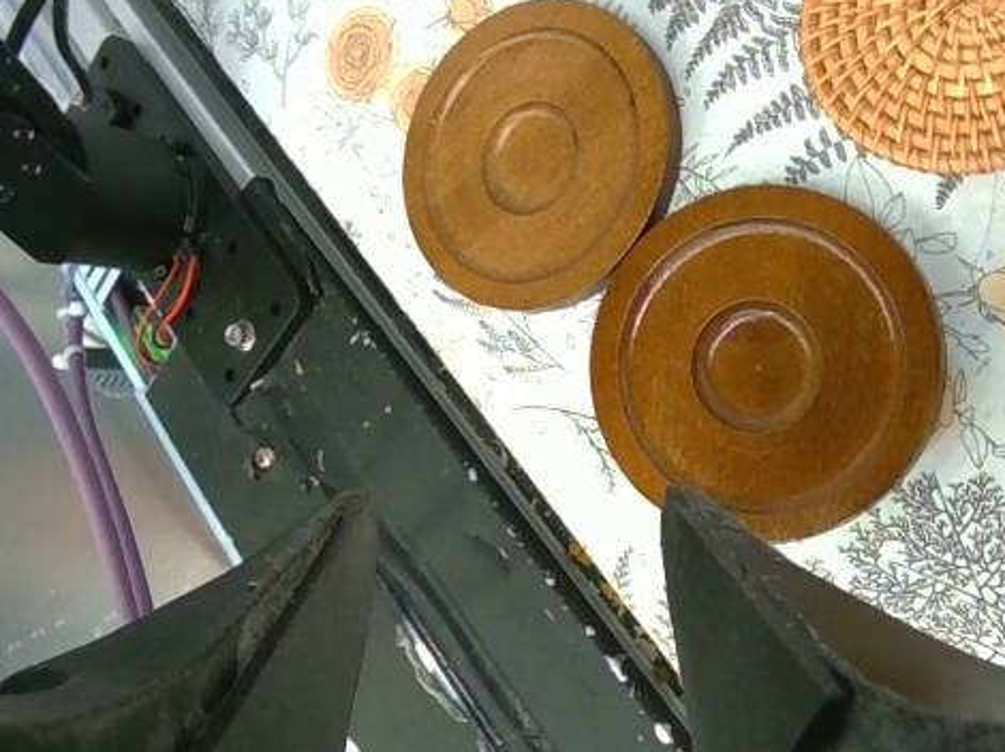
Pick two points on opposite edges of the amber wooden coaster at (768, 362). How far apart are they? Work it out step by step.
Physical span ≈ 10.7 cm
Edges: (604, 305), (937, 413)
Span in the image = √((937 − 604)² + (413 − 305)²) = 350 px
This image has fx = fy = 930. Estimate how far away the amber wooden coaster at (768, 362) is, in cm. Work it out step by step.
Distance from the camera = focal length × physical span / span in the image = 930 × 10.7 / 350 = 28.4 cm
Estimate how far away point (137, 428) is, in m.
0.46
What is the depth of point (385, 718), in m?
0.37
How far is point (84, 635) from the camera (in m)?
0.48
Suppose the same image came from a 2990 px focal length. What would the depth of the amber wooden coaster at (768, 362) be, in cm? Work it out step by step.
Distance from the camera = focal length × physical span / span in the image = 2990 × 10.7 / 350 = 91.4 cm
